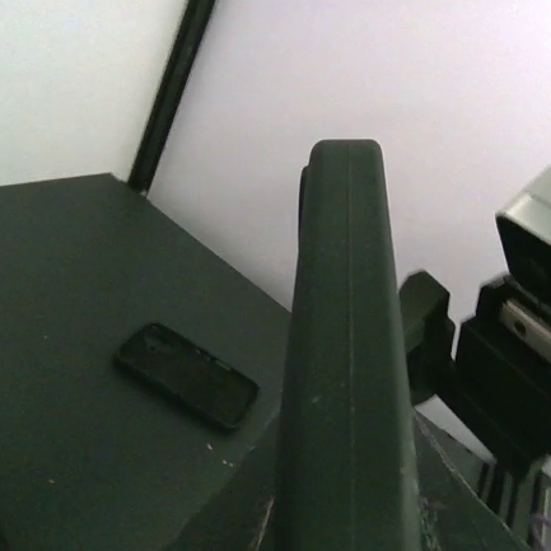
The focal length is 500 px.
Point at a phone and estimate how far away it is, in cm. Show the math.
Pixel: (188, 376)
Edge pixels: (129, 338), (247, 413)
Size in the image = sqrt((247 - 129)^2 + (413 - 338)^2) = 140 px
Physical size ≈ 15.1 cm
Distance = focal length * physical size / size in the image = 500 * 15.1 / 140 = 53.9 cm
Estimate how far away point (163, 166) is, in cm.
83.6
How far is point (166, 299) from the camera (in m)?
0.620
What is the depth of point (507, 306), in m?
0.191
